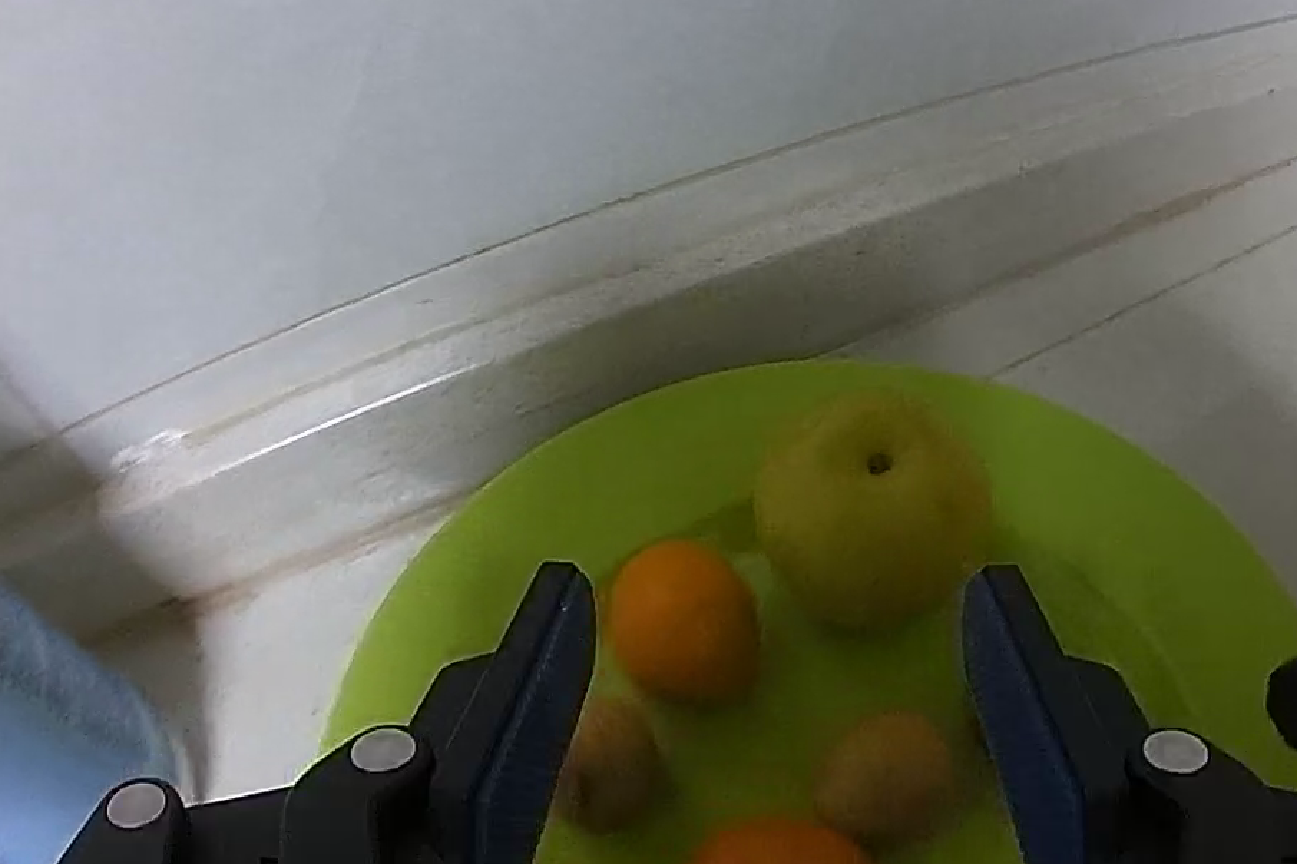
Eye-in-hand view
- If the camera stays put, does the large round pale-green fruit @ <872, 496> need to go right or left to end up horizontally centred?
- left
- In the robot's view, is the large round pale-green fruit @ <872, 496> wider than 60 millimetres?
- nope
